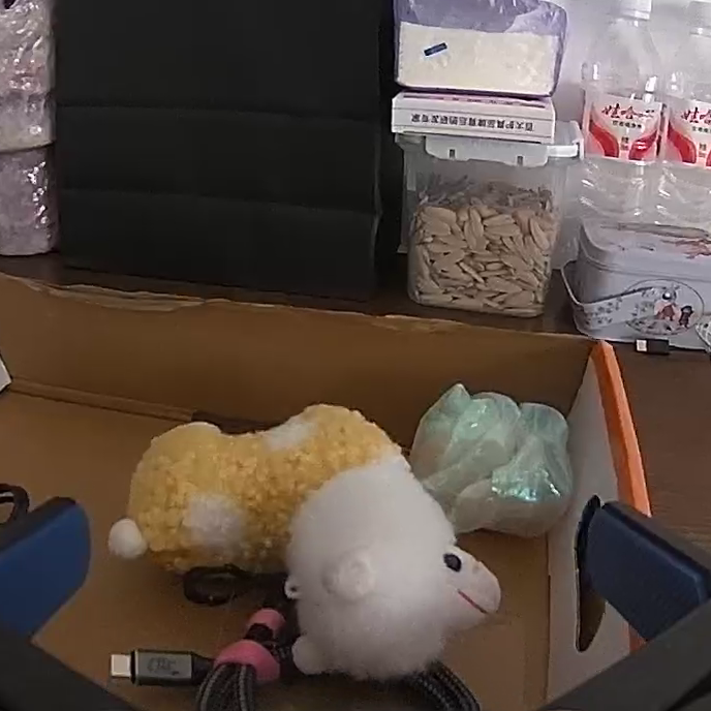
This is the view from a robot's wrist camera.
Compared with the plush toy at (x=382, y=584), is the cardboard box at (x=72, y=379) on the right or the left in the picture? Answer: left
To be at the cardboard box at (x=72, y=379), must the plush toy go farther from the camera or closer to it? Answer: farther
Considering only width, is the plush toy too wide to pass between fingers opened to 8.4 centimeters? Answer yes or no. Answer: no
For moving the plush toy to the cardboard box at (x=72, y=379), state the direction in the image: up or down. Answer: up
